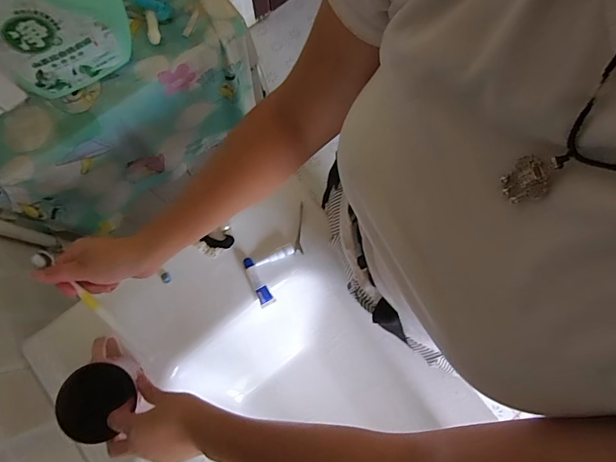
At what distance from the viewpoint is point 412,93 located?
19.8 cm

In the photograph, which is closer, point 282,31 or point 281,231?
point 281,231

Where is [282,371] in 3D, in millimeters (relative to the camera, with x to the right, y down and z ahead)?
(-44, 240, 663)

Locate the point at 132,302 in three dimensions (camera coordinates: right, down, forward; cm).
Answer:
(-27.7, 11.3, 60.8)

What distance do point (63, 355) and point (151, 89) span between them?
17.98 inches

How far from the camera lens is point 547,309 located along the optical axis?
0.594ft

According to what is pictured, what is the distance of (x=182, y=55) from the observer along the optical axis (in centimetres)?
67.5

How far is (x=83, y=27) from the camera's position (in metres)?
0.576

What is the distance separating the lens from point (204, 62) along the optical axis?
71.4cm

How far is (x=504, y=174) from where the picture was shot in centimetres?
18.2

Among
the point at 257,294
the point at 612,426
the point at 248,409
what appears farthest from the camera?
the point at 248,409

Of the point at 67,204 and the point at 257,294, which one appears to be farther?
the point at 67,204

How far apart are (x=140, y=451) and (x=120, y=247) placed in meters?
0.219

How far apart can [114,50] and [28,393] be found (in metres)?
0.534

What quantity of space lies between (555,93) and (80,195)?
2.740ft

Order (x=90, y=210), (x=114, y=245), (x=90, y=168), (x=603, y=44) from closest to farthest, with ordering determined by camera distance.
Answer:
1. (x=603, y=44)
2. (x=114, y=245)
3. (x=90, y=168)
4. (x=90, y=210)

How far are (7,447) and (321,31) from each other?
543mm

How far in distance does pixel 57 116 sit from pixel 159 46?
21.2cm

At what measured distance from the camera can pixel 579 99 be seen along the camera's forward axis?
14.7cm

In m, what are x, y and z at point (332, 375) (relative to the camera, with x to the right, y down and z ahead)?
(0.041, 0.244, 0.659)

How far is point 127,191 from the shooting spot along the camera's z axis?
88.0cm

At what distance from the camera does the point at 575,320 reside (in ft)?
0.557

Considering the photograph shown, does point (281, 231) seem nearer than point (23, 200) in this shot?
Yes
